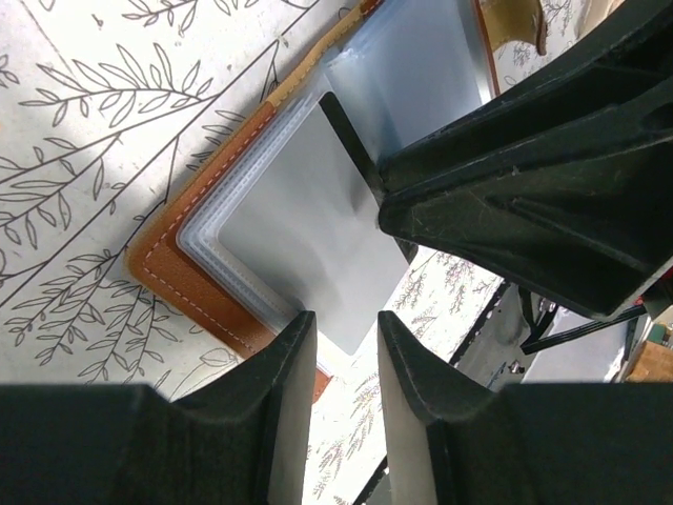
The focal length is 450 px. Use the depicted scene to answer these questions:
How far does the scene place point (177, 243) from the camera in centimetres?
11.4

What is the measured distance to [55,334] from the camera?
0.108 metres

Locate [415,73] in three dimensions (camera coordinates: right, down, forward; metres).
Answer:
(0.028, -0.063, 0.159)

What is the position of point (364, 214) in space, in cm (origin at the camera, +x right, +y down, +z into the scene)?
(1.0, -1.3, 15.9)

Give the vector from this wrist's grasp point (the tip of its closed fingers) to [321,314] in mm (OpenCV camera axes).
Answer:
(-9, 1, 8)

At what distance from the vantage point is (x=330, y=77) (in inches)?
5.29

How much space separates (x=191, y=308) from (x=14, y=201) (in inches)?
1.84

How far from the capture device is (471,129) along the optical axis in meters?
0.142

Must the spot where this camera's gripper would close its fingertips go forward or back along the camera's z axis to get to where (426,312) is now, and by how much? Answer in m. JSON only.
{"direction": "forward", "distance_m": 0.082}

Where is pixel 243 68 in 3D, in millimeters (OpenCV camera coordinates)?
(-25, -49, 122)

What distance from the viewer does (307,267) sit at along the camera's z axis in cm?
14.6

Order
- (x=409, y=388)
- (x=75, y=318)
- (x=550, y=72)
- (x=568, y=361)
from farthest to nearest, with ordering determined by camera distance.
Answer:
(x=568, y=361)
(x=550, y=72)
(x=75, y=318)
(x=409, y=388)

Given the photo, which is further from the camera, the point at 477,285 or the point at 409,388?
the point at 477,285

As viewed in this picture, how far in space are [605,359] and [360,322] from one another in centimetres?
60.5

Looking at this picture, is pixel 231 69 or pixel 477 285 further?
pixel 477 285

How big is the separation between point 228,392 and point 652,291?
0.128 metres

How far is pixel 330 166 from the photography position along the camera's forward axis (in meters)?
0.141

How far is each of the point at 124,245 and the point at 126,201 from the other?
0.036 ft

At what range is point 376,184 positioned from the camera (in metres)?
0.159

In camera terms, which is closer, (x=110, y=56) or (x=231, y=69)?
(x=110, y=56)

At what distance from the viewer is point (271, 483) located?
6.7cm

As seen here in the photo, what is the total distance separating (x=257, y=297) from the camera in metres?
0.133

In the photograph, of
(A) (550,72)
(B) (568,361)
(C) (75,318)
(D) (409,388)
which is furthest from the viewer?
(B) (568,361)

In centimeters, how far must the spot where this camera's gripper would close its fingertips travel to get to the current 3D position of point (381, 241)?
3.4

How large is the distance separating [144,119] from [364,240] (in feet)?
0.269

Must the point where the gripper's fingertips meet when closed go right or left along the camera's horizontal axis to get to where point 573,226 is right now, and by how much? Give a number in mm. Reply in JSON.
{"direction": "right", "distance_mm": 65}

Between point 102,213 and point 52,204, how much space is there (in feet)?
0.034
